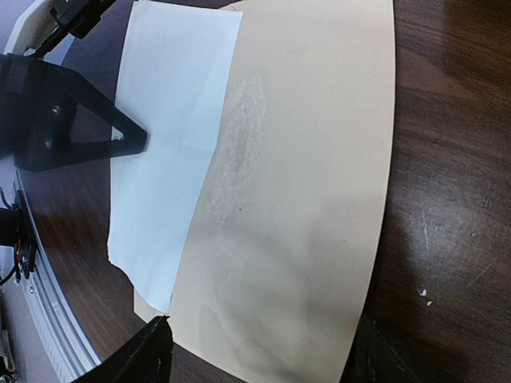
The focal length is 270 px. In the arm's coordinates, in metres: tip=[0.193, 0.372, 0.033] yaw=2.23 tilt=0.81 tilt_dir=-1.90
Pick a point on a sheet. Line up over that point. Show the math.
Sheet: pixel (178, 51)
Going straight down, the gripper lands at: (285, 323)
Offset right in the picture ≈ -0.070 m
Offset up in the picture ≈ 0.171 m
Picture right, in the arm's axes = (cos(yaw), sin(yaw)) = (cos(2.23), sin(2.23)) = (-0.612, 0.790)
Picture up, in the arm's axes = (-sin(yaw), cos(yaw)) = (-0.790, -0.612)
Move = offset right × picture right + offset up × picture up = -0.070 × (-0.612, 0.790) + 0.171 × (-0.790, -0.612) = (-0.092, -0.160) m
Goal = tip + move = (0.193, 0.372) + (-0.092, -0.160) = (0.101, 0.212) m
Length of the move = √((-0.092)² + (-0.160)²) = 0.185 m
Lined up before moving (within 0.02 m)? 0.185 ≥ 0.02, so no
